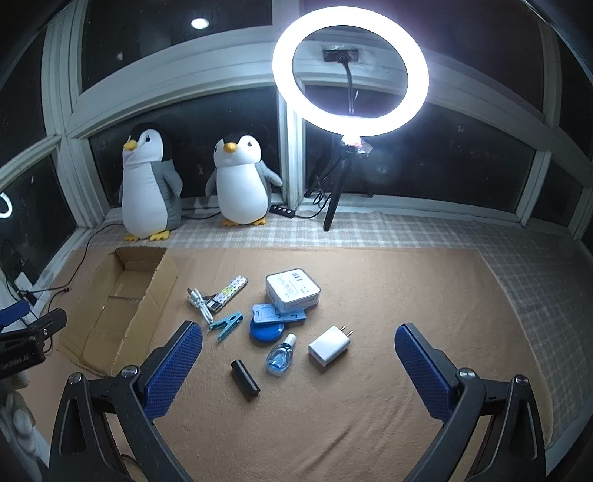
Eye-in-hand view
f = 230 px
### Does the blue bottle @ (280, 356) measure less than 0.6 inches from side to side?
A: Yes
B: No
B

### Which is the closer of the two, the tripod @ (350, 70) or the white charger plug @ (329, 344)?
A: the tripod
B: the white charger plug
B

